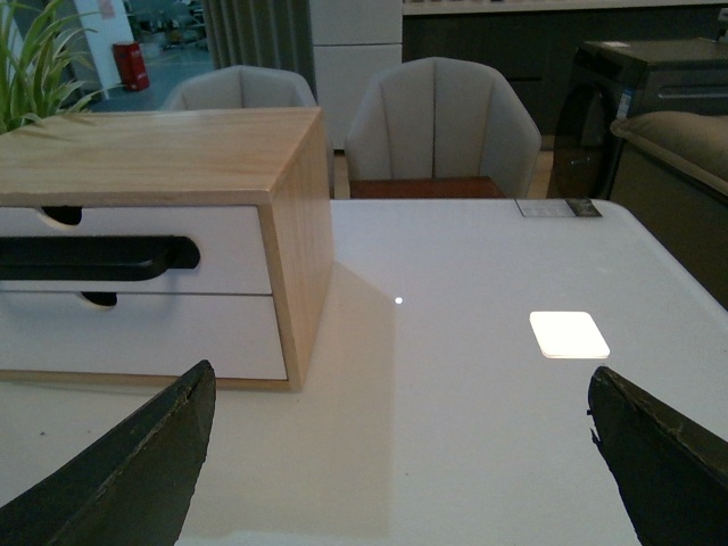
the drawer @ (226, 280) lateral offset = Left: 4.8 inches
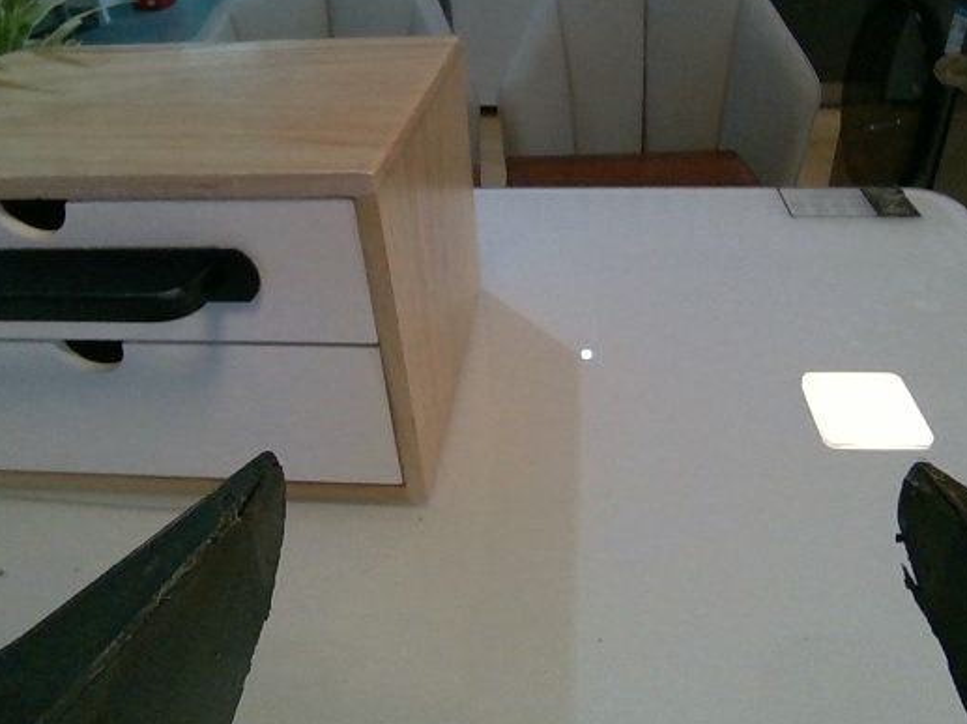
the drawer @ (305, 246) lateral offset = Left: 4.5 inches
